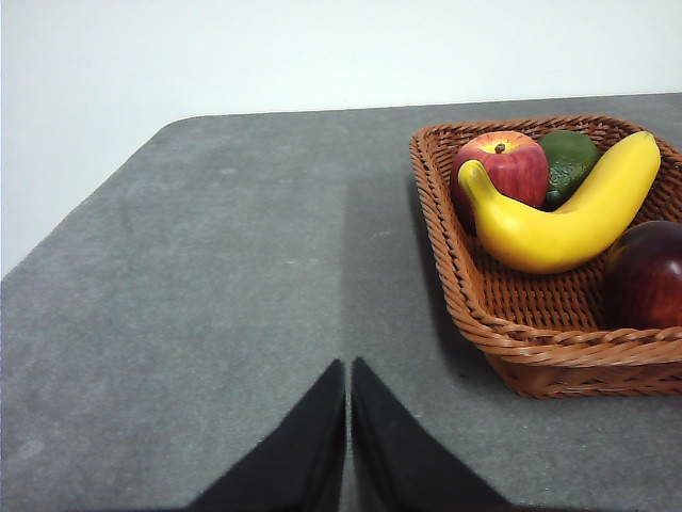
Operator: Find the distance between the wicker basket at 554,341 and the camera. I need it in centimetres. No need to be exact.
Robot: I'd estimate 20 cm.
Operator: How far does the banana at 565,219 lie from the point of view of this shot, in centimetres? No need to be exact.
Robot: I'd estimate 30 cm.
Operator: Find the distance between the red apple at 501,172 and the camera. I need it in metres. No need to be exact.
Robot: Roughly 0.33 m from the viewpoint.
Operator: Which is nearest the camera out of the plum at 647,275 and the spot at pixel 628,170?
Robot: The nearer one is the plum at 647,275.
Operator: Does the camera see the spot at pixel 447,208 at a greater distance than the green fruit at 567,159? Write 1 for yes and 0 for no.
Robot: 0
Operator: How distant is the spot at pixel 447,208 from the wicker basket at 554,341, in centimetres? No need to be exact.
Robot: Approximately 13 cm.
